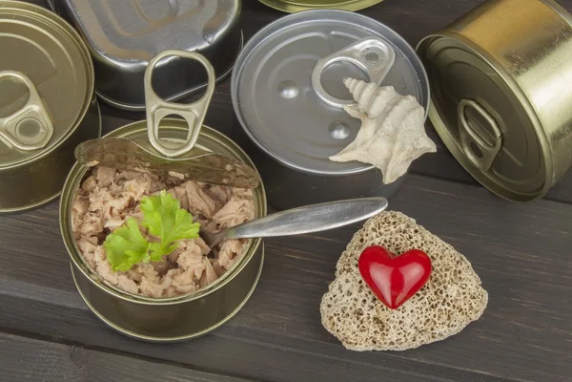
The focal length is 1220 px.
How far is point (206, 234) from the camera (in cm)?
49.9
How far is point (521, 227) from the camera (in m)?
0.544
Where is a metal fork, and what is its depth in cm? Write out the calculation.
Pixel: (302, 221)
Endpoints: (203, 238), (386, 203)
Apparent size = √((386 − 203)² + (238 − 203)²) = 186 px
Real size ≈ 7.4 cm
Depth = focal length × real size / apparent size = 1220 × 7.4 / 186 = 48.5 cm
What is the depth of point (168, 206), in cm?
47.9
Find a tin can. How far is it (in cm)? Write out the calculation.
Pixel: (180, 307)
Endpoints: (160, 54), (160, 341)
Apparent size = 341 − 54 = 287 px
Real size ≈ 11.7 cm
Depth = focal length × real size / apparent size = 1220 × 11.7 / 287 = 49.7 cm
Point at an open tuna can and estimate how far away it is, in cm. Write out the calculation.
Pixel: (163, 214)
Endpoints: (157, 340), (169, 51)
Apparent size = √((169 − 157)² + (340 − 51)²) = 289 px
Real size ≈ 11.6 cm
Depth = focal length × real size / apparent size = 1220 × 11.6 / 289 = 49.0 cm
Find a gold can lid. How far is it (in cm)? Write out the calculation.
Pixel: (485, 118)
Endpoints: (432, 36), (537, 197)
Apparent size = √((537 − 432)² + (197 − 36)²) = 192 px
Real size ≈ 8.3 cm
Depth = focal length × real size / apparent size = 1220 × 8.3 / 192 = 52.7 cm
